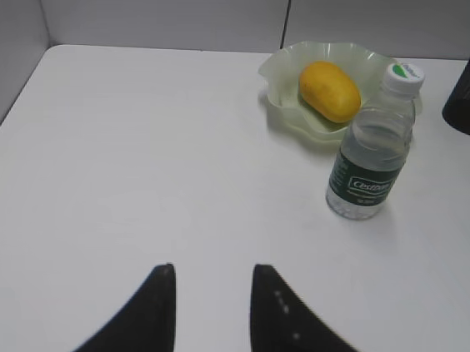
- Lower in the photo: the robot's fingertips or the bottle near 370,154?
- the robot's fingertips
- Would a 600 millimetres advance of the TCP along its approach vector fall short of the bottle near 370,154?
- no
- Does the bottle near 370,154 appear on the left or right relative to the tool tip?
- right
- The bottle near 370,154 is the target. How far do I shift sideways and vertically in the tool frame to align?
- right: 152 millimetres, down: 35 millimetres
